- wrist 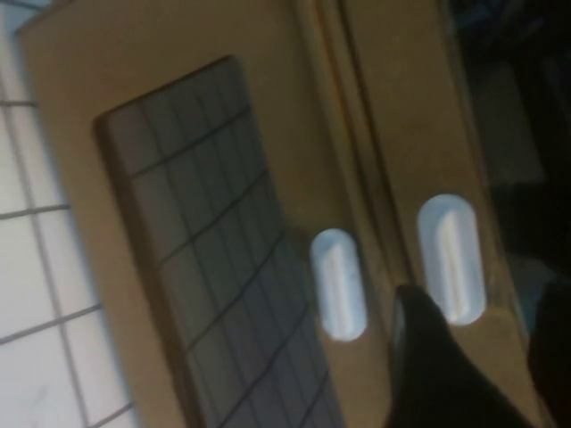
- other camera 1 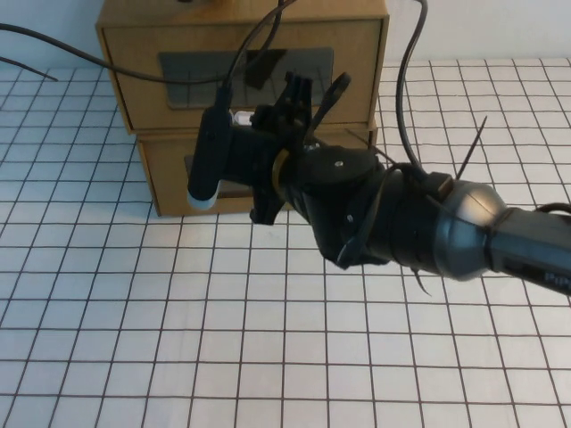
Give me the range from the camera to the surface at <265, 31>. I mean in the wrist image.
18.7cm
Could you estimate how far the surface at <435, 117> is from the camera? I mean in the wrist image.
17.0cm
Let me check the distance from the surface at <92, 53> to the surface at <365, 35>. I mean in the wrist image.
11.4cm
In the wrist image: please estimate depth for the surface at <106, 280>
24.3cm
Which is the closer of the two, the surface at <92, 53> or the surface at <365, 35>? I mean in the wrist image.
The surface at <365, 35>
